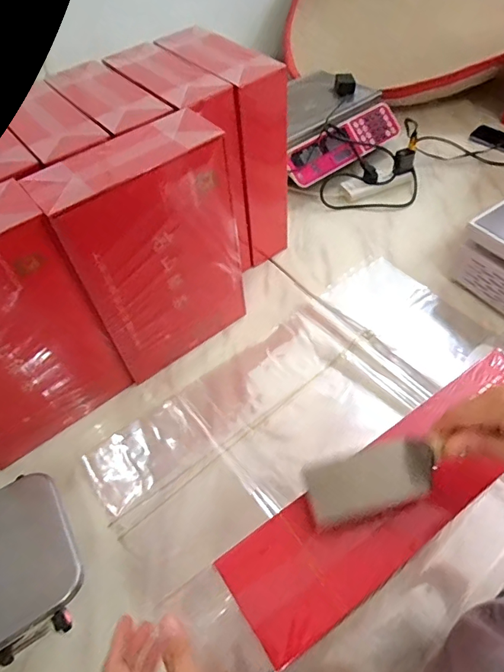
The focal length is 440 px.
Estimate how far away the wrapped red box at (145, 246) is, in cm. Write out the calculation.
Edge pixels: (111, 139), (220, 330)
Actual size ≈ 33.6 cm
Size in pixels = √((220 − 111)² + (330 − 139)²) = 220 px
Distance from the camera = focal length × actual size ÷ size in pixels = 440 × 33.6 ÷ 220 = 67.2 cm
